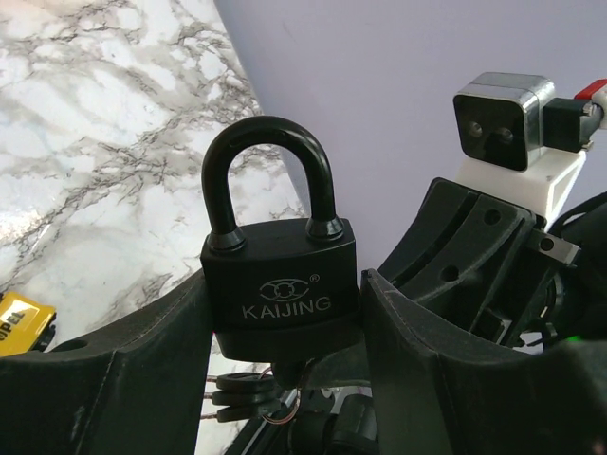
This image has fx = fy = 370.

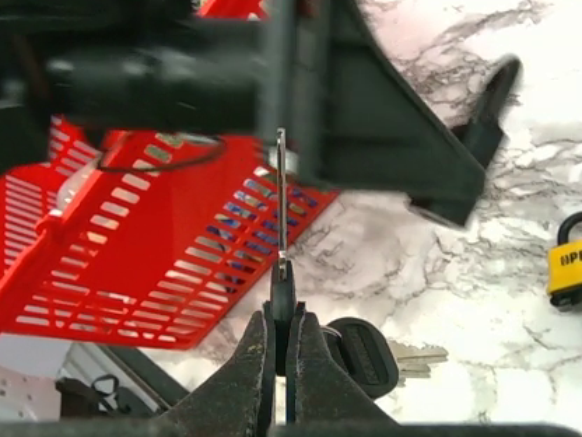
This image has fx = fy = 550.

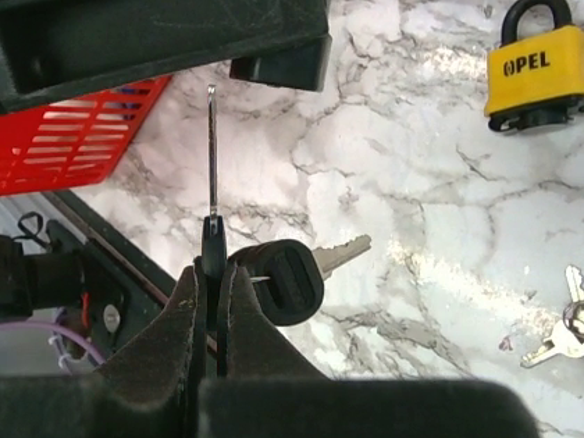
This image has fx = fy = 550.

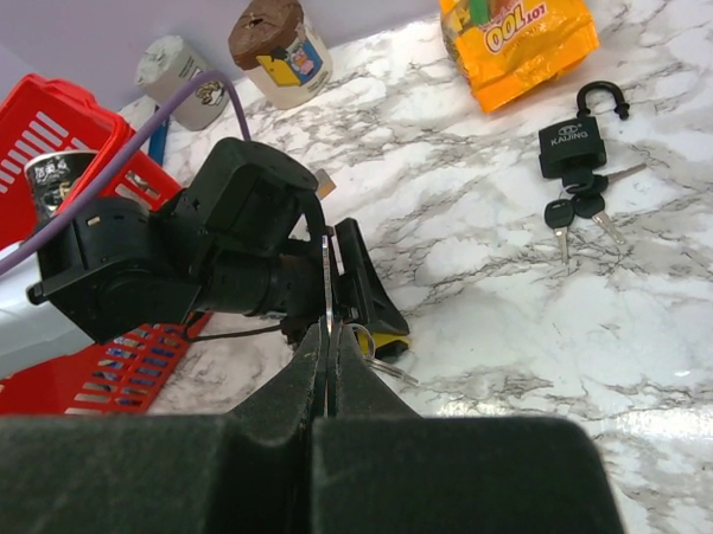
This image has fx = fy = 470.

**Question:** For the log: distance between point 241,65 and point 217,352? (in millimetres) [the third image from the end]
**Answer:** 441

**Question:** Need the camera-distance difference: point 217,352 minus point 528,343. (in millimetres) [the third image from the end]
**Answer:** 235

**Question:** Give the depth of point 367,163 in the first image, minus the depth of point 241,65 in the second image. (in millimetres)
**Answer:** 387

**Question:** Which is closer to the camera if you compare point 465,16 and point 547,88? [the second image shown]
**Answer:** point 547,88

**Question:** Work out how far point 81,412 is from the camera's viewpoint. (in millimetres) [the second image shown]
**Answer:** 553

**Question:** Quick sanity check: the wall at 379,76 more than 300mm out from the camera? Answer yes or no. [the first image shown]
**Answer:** Yes

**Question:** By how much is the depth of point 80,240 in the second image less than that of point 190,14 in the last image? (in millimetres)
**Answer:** 232

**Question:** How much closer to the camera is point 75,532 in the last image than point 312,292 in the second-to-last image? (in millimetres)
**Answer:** 149

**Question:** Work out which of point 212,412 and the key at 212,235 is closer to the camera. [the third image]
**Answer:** point 212,412

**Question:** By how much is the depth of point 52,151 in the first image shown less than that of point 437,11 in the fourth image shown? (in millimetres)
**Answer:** 297

